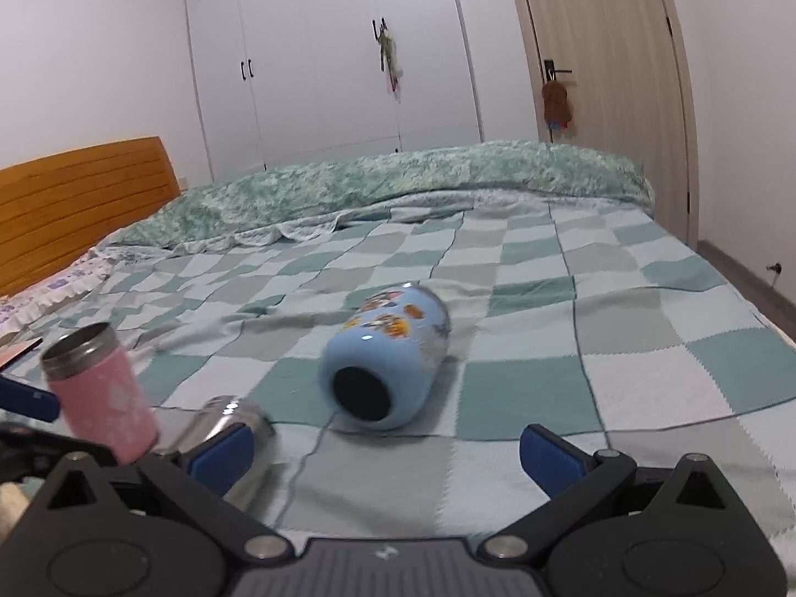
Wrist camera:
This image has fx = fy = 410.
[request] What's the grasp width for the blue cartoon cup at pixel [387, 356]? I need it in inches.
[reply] ~3.0 in
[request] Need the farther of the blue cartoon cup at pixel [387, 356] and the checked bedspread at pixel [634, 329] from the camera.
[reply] the checked bedspread
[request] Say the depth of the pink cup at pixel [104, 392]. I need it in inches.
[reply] ~10.2 in
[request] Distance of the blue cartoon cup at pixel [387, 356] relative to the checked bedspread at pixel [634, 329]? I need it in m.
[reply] ~0.235 m
